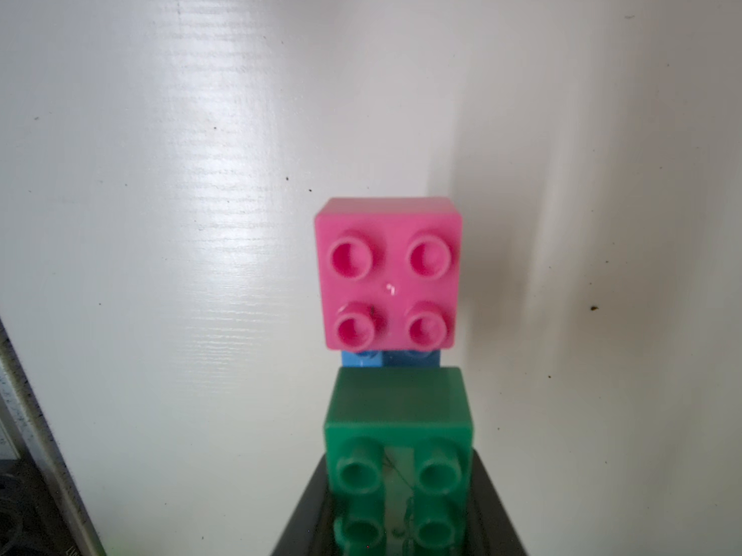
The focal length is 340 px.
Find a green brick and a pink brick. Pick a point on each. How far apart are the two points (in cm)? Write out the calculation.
Green brick: at (397, 420), depth ≈ 7.2 cm
Pink brick: at (387, 242), depth ≈ 7.2 cm
Difference in the image plane ≈ 3.6 cm
Depth difference = 7.2 - 7.2 = 0.0 cm
Total distance = √(difference in the image plane² + depth difference²) = √(3.6² + 0.0²) = 3.6 cm
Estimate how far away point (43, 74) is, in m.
0.140
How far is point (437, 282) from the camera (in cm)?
7.5
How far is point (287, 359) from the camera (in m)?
0.198
